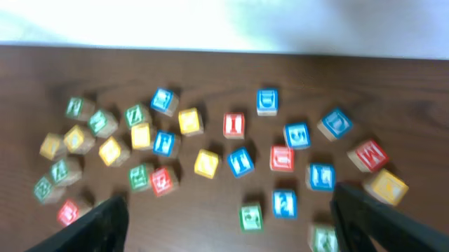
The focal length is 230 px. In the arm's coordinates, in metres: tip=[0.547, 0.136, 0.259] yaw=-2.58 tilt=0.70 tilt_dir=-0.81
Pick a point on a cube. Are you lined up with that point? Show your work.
Cube: pixel (284, 196)
Going straight down, the gripper lands at: (250, 191)
Gap right in the image ≈ 0.046 m
Gap up in the image ≈ -0.005 m
Image right, in the arm's axes = (cos(yaw), sin(yaw)) = (cos(-2.58), sin(-2.58)) = (-0.846, -0.533)
Image up, in the arm's axes = (-sin(yaw), cos(yaw)) = (0.533, -0.846)
Move = gap right × image right + gap up × image up = 0.046 × (-0.846, -0.533) + (-0.005) × (0.533, -0.846) = (-0.042, -0.020) m
New position = tip + move = (0.547, 0.136) + (-0.042, -0.020) = (0.505, 0.116) m
Distance to move = √((-0.042)² + (-0.020)²) = 0.047 m
Lined up (within 0.02 m)? 0.047 ≥ 0.02, so no
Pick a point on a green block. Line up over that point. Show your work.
Green block: pixel (251, 223)
Going straight down, the gripper lands at: (250, 191)
Gap right in the image ≈ 0.001 m
Gap up in the image ≈ -0.042 m
Image right, in the arm's axes = (cos(yaw), sin(yaw)) = (cos(-2.58), sin(-2.58)) = (-0.846, -0.533)
Image up, in the arm's axes = (-sin(yaw), cos(yaw)) = (0.533, -0.846)
Move = gap right × image right + gap up × image up = 0.001 × (-0.846, -0.533) + (-0.042) × (0.533, -0.846) = (-0.023, 0.035) m
New position = tip + move = (0.547, 0.136) + (-0.023, 0.035) = (0.524, 0.171) m
Distance to move = √((-0.023)² + 0.035²) = 0.042 m
Lined up already (within 0.02 m)? 0.042 ≥ 0.02, so no
